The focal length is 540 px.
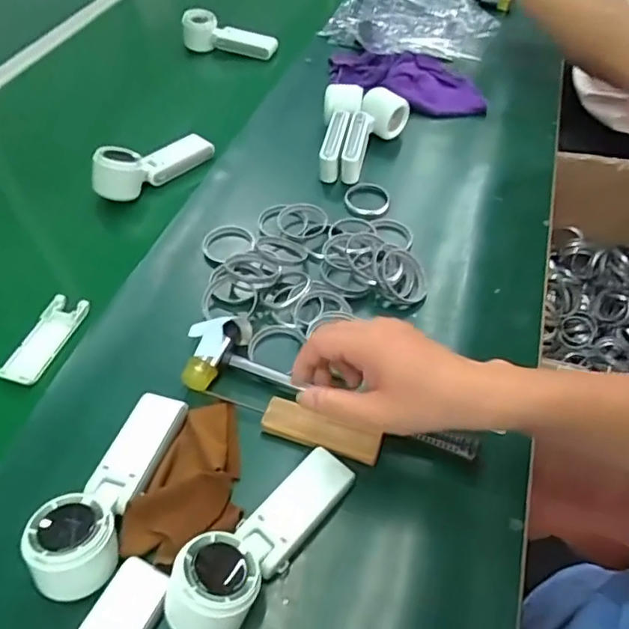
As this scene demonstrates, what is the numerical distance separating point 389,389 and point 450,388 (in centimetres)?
4.2

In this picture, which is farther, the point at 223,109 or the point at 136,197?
the point at 223,109

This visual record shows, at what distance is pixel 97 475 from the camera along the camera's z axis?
1.405ft

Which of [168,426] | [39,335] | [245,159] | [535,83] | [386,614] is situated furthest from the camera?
[535,83]

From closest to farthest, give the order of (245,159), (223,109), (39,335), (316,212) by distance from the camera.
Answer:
(39,335) → (316,212) → (245,159) → (223,109)

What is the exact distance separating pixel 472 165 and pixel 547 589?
1.669 ft

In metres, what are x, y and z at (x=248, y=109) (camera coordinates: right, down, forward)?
(-0.123, -0.379, 0.995)

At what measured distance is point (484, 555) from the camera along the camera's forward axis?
411 millimetres

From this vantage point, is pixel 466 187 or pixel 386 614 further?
pixel 466 187

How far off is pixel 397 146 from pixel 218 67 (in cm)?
39.8

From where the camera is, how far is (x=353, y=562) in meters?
0.41

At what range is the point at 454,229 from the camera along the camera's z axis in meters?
0.65

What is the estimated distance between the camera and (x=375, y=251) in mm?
598

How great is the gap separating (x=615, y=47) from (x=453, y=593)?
2.515 ft

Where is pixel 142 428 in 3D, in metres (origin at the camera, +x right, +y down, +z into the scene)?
(-0.146, 0.097, 0.458)

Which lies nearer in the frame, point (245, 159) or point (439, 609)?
point (439, 609)

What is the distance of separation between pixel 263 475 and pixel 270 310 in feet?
0.55

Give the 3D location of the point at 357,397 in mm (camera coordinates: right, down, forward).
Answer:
(31, 60, 383)

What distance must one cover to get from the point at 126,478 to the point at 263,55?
76.9 cm

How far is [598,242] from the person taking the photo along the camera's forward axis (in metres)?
0.93

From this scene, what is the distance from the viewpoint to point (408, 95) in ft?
2.63

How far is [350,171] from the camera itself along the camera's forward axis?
688mm

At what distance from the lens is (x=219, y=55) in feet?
3.08
